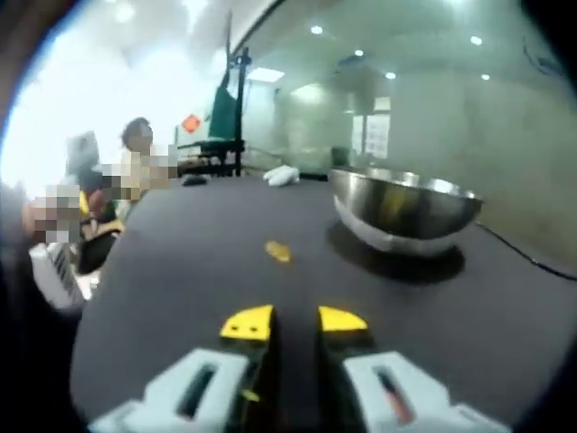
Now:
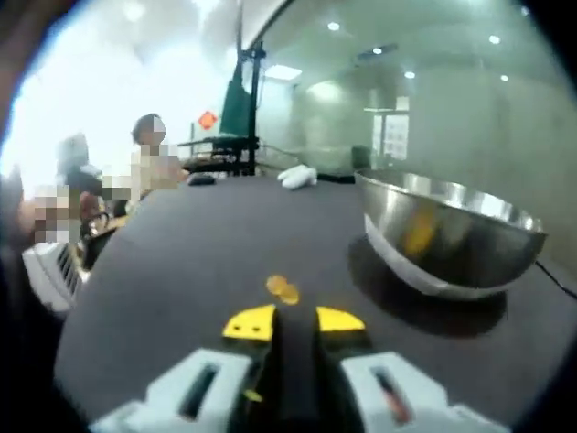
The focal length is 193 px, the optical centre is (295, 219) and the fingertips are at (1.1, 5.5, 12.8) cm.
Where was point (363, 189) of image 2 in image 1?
[332, 179]
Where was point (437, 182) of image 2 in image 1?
[396, 172]
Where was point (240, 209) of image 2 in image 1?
[233, 204]
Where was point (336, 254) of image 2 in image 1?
[318, 240]
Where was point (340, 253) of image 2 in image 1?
[321, 237]
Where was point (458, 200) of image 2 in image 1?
[413, 184]
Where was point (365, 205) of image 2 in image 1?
[333, 190]
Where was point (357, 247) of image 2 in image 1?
[335, 230]
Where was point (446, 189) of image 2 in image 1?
[403, 177]
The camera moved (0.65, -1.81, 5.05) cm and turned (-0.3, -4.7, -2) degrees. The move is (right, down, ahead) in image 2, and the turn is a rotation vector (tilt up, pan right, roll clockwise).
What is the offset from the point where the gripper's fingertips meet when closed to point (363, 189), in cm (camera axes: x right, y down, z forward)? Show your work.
Match in image 1: (332, 179)
Lens distortion: too large to triangulate
Depth ≈ 13.3 cm
Right of the camera ≈ 4.9 cm
Down from the camera ≈ -2.2 cm
Offset = (right, down, depth) - fingertips = (4.9, -2.2, 13.3) - (1.1, 5.5, 12.8) = (3.8, -7.7, 0.5) cm
Between the fingers? no
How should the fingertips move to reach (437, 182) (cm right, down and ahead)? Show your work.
Match in image 1: (396, 172)
Lens distortion: too large to triangulate
Depth ≈ 20.8 cm
Right of the camera ≈ 19.5 cm
Down from the camera ≈ -5.1 cm
Offset = (right, down, depth) - fingertips = (19.5, -5.1, 20.8) - (1.1, 5.5, 12.8) = (18.4, -10.6, 8.0) cm
Between the fingers? no
